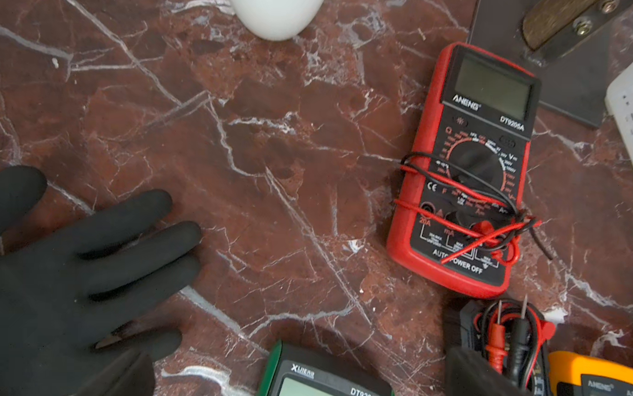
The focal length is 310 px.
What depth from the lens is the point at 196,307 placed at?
0.218 meters

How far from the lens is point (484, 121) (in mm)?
251

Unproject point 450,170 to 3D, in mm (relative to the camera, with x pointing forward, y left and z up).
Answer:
(235, -99, 19)

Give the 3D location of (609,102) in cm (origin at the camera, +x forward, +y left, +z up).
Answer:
(31.6, -28.5, 8.8)

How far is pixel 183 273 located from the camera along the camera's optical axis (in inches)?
8.02

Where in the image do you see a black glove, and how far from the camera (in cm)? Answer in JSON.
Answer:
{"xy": [19, 298], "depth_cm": 17.0}

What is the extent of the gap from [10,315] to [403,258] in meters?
0.246

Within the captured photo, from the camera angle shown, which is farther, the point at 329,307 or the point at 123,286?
the point at 329,307

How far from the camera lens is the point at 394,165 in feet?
0.875

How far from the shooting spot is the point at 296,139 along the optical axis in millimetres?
256

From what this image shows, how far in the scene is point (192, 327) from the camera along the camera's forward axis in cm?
21.5

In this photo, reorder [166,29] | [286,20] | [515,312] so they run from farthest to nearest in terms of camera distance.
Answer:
[166,29]
[286,20]
[515,312]

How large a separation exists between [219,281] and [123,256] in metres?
0.066

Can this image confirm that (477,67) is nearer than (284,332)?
No

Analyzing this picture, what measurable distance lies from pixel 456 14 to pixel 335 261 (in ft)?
0.853

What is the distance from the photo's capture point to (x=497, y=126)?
252mm

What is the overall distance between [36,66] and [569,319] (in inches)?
18.70

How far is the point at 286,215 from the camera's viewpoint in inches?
9.52
